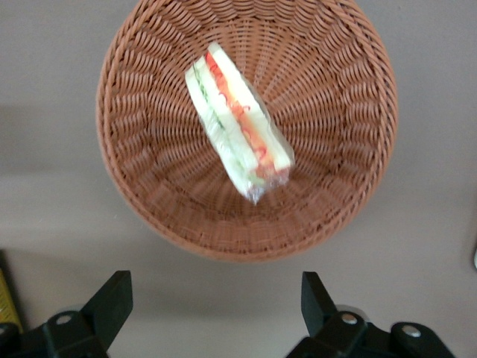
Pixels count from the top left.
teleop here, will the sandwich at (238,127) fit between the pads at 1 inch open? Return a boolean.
False

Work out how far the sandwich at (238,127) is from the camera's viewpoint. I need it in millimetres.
233 millimetres.

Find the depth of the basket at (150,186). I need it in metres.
0.330 metres.

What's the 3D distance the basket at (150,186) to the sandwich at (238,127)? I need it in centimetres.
14.9 centimetres.

